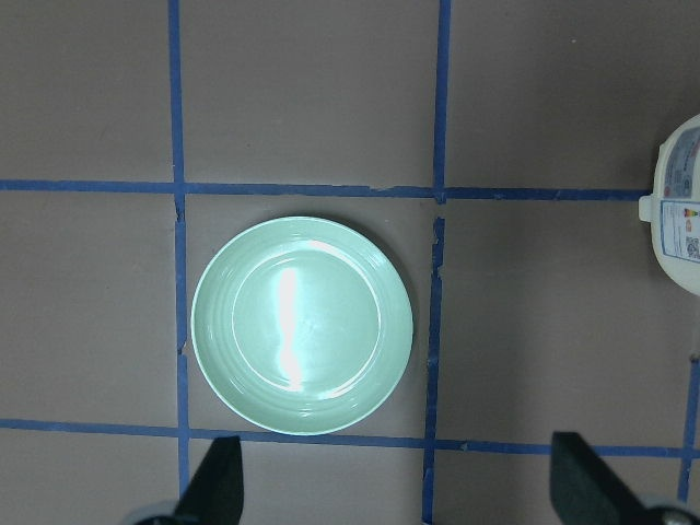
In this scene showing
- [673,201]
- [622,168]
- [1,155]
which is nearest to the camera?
[673,201]

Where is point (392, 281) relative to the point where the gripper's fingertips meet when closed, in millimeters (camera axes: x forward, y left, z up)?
(309, -23, 40)

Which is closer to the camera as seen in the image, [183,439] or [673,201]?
[673,201]

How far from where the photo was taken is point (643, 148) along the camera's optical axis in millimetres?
449

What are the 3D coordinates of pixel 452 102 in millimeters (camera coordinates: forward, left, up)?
(453, -87, 143)

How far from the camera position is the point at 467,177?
18.14 inches

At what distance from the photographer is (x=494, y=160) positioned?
457mm

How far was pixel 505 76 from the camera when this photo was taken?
44.7 cm

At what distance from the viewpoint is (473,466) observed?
1.626 feet

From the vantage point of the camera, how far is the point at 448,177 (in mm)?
461

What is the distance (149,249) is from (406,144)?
26.3 cm

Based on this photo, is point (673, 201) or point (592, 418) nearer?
point (673, 201)

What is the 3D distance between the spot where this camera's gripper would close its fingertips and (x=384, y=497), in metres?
0.387

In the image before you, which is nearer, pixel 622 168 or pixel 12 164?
pixel 622 168

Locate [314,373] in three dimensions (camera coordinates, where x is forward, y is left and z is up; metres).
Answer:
(0.489, 0.039, -0.108)

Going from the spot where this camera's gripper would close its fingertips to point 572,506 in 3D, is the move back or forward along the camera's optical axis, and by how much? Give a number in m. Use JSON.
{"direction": "back", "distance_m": 0.027}

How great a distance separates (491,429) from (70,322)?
0.426m

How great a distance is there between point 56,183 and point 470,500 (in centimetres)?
50.7

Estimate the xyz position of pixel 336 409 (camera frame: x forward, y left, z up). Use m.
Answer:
(0.487, 0.018, -0.143)

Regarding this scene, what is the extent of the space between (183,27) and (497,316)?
392 millimetres

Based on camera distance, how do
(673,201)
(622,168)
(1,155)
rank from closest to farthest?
1. (673,201)
2. (622,168)
3. (1,155)

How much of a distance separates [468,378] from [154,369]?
0.308 m

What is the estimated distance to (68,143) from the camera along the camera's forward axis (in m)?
0.477

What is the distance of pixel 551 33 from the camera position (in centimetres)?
44.1

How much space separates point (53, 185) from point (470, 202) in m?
0.396

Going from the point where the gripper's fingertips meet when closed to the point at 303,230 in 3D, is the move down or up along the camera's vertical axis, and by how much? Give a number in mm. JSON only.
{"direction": "up", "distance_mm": 87}

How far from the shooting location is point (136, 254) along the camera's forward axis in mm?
487
